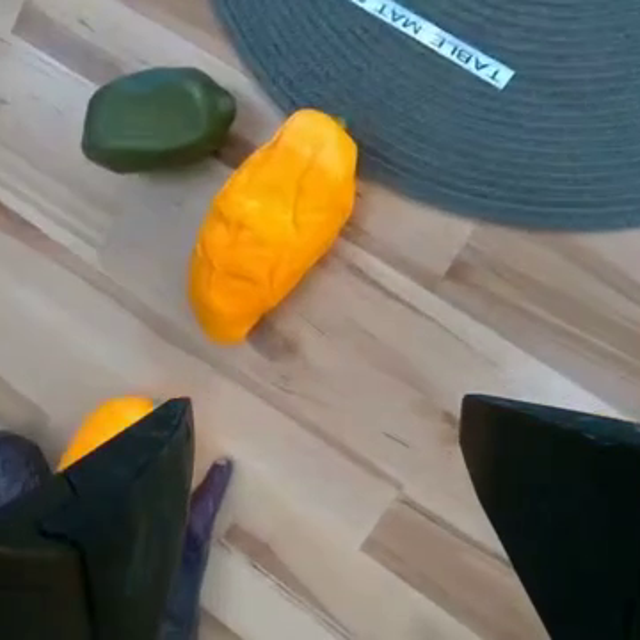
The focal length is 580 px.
(1) What's the biggest dimension of the dark green avocado at [157, 118]?
(A) 14.1 cm
(B) 7.2 cm
Solution: (B) 7.2 cm
(2) how far is the orange fruit at [271, 224] from the table at [552, 372] in real life
(A) 5.4 cm
(B) 14.7 cm
(C) 8.9 cm
(D) 3.3 cm
Solution: (B) 14.7 cm
(3) Please check if the dark green avocado at [157, 118]'s width goes beyond 7.2 cm.
(A) No
(B) Yes
Solution: (A) No
(4) Estimate how far from the lens the table at [552, 372] is.
(A) 18.3 cm
(B) 26.7 cm
(C) 57.3 cm
(D) 39.1 cm
Solution: (B) 26.7 cm
(5) How far into the scene is the dark green avocado at [157, 118], counting from the camera?
(A) 106.2 cm
(B) 42.2 cm
(C) 66.9 cm
(D) 26.6 cm
Solution: (D) 26.6 cm
(6) please estimate depth for the orange fruit at [271, 224]
(A) 25.0 cm
(B) 17.8 cm
Solution: (A) 25.0 cm
